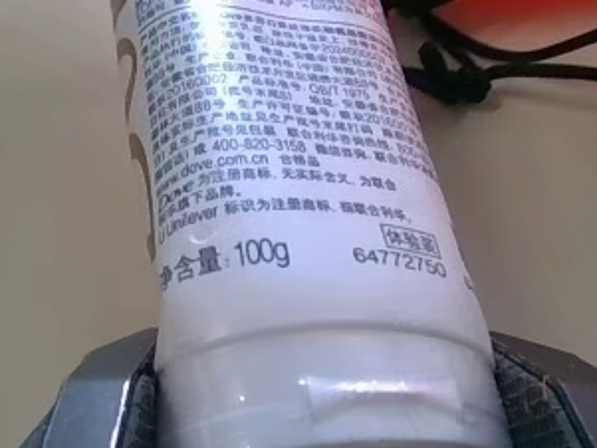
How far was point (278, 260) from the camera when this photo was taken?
0.081 metres

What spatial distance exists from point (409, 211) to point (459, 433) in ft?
0.093

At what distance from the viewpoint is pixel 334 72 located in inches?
4.09

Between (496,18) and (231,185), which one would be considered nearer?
(231,185)

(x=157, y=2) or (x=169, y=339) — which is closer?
(x=169, y=339)

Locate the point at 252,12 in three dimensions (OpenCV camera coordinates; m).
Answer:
(-0.006, -0.028, 0.108)

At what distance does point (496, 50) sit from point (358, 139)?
0.275 feet

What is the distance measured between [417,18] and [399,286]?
0.107m

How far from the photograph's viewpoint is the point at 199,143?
0.306 feet

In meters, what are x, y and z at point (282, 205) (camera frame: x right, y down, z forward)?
(-0.002, -0.002, 0.085)

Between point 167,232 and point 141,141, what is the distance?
1.9 cm

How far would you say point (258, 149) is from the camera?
0.298ft

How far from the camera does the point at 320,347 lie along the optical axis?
75mm

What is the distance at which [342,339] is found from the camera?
7.6cm

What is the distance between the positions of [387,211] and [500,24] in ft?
0.326

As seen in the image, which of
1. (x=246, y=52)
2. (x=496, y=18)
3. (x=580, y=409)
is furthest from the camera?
(x=496, y=18)

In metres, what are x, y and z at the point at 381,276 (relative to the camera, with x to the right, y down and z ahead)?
(0.009, 0.006, 0.082)

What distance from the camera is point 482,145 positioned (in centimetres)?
15.9

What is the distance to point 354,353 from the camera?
75mm

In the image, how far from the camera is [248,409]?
0.071 m

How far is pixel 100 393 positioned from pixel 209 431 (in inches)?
0.45

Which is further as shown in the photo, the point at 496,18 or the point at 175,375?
the point at 496,18

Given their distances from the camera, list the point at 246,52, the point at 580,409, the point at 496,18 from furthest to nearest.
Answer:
the point at 496,18, the point at 246,52, the point at 580,409
